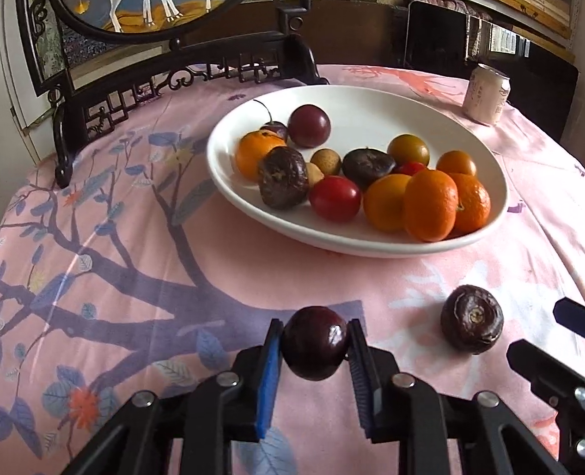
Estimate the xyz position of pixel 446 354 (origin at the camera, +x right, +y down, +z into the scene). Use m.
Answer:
(0.084, 0.064, 0.130)

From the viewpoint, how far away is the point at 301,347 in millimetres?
100

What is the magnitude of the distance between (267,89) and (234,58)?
0.071m

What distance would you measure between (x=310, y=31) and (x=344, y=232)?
100.6 centimetres

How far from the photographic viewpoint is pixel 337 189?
0.172 meters

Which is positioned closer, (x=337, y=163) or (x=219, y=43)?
(x=337, y=163)

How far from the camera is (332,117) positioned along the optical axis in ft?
0.949

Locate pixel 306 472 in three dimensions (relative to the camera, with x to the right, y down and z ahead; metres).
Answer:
(0.004, 0.107, 0.097)

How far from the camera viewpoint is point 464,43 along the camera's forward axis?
1.630m

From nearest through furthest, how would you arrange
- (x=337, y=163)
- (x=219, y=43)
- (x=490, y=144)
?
(x=337, y=163), (x=490, y=144), (x=219, y=43)

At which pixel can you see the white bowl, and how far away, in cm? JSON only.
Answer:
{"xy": [494, 183], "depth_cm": 19.0}

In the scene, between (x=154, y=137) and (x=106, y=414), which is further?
(x=154, y=137)

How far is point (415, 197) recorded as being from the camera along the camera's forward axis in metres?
0.128

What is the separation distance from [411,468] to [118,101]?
17.63 inches

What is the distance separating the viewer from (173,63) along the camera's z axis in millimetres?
305

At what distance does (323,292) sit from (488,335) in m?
0.098

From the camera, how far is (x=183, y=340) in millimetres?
142

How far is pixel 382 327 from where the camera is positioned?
14.5 cm
